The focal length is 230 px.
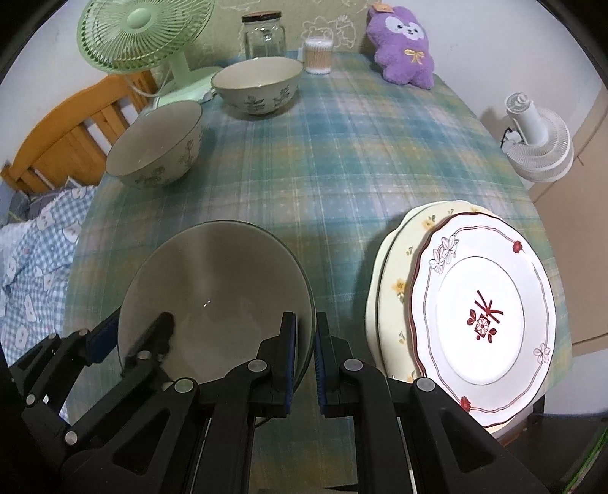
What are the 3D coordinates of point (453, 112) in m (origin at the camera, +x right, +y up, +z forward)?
(0.289, 0.283, 0.311)

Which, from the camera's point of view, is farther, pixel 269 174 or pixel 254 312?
pixel 269 174

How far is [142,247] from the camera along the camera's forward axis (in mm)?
211

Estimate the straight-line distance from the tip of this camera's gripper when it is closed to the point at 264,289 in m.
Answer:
0.04

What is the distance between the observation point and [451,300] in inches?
6.19

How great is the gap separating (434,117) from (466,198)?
17.9cm

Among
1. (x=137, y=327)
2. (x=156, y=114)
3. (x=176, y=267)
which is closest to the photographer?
(x=137, y=327)

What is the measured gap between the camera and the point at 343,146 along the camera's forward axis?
0.844 feet

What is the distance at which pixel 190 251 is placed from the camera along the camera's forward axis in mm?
145

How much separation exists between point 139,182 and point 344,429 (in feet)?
0.95

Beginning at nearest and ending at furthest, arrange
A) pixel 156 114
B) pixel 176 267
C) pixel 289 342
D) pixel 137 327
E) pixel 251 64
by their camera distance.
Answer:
1. pixel 289 342
2. pixel 137 327
3. pixel 176 267
4. pixel 156 114
5. pixel 251 64

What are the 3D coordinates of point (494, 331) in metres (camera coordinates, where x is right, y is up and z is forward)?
(0.166, -0.061, 0.146)

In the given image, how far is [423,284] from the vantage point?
0.14 metres

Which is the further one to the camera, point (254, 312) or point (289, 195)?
point (289, 195)

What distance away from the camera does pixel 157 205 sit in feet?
0.76

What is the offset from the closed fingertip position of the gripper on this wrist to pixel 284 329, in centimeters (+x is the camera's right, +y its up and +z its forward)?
(-0.9, 0.6, -2.8)

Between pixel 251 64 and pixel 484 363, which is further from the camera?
pixel 251 64

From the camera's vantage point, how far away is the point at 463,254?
0.17m

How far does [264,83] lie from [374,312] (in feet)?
1.12

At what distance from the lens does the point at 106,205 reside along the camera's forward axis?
9.34 inches

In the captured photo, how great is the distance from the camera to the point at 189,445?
0.05m

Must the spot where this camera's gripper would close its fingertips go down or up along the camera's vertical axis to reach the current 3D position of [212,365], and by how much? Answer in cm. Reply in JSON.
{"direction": "down", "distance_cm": 3.6}

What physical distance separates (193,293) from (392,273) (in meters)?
0.14

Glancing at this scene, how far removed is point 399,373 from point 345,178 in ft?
0.64

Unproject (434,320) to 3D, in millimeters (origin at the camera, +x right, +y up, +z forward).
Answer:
(94, -43, 145)

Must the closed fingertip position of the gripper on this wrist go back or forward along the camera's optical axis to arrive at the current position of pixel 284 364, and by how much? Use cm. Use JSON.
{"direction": "back", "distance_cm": 5.0}

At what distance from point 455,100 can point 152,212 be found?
59.2 centimetres
